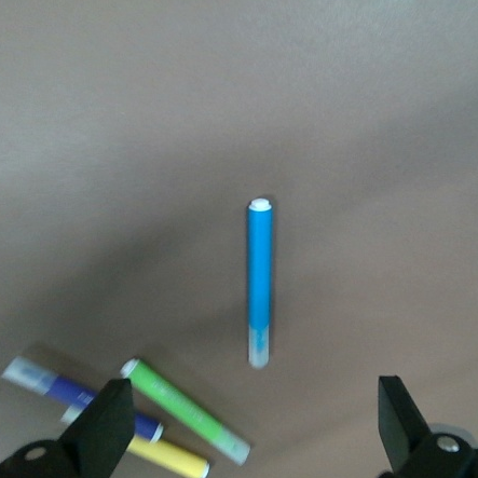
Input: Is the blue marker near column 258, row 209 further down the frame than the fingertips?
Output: no
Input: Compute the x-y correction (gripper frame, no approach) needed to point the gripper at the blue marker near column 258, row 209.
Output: left: 0.2 inches and up: 2.4 inches
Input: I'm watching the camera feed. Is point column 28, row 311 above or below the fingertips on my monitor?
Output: above
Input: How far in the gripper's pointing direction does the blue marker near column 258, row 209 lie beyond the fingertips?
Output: 5.1 inches
